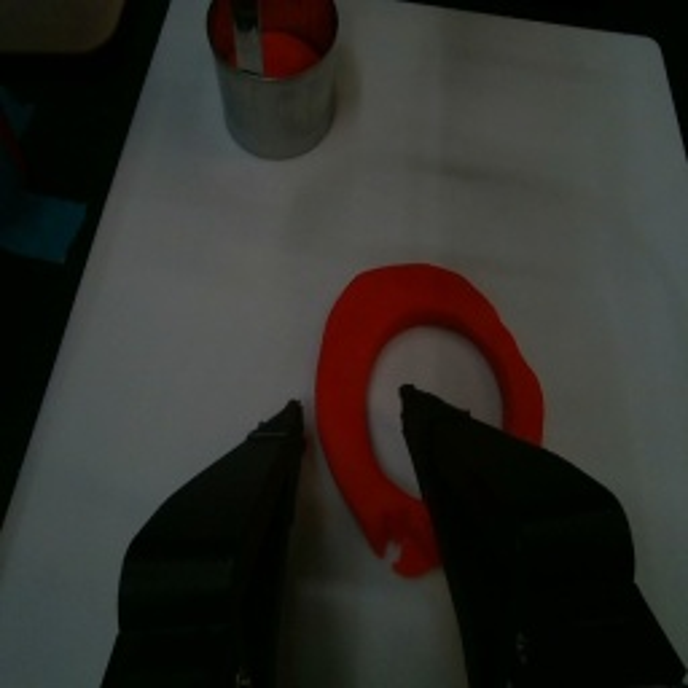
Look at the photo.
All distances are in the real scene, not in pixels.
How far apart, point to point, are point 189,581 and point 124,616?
11 mm.
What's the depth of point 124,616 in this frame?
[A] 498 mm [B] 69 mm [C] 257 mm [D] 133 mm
[B]
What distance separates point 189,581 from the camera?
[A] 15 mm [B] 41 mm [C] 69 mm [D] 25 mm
[C]
